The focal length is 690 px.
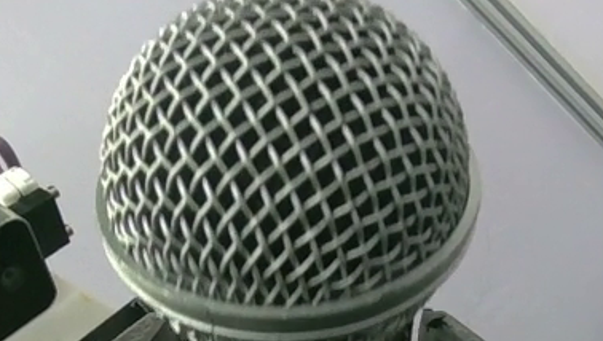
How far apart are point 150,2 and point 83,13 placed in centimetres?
7.5

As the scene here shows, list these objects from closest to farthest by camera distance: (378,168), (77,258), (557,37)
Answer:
(378,168) → (77,258) → (557,37)

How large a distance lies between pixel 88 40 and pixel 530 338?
0.641 meters

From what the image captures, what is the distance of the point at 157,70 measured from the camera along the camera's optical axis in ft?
0.287

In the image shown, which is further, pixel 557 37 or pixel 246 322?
pixel 557 37

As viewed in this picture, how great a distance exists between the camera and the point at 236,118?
8.1 cm

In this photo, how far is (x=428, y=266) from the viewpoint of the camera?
0.084m

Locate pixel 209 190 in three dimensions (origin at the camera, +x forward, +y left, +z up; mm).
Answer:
(80, 11, -2)

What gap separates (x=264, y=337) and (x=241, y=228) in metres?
0.015

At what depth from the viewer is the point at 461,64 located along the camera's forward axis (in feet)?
2.898

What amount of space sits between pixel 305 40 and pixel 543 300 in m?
0.860

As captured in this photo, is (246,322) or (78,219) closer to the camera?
(246,322)

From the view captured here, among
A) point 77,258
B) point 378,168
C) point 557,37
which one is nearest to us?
point 378,168

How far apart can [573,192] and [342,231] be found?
884 mm

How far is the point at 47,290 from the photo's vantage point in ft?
0.776

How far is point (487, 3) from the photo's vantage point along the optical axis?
0.878 m

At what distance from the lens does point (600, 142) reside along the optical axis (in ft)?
2.976

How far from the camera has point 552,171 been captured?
890mm

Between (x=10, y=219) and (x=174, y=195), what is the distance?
0.157 meters

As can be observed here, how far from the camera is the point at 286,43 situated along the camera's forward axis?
8.3 cm

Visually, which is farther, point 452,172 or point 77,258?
point 77,258

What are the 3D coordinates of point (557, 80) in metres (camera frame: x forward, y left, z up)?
(0.889, -0.325, 0.112)

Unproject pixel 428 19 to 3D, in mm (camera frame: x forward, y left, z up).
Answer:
(881, -158, 185)
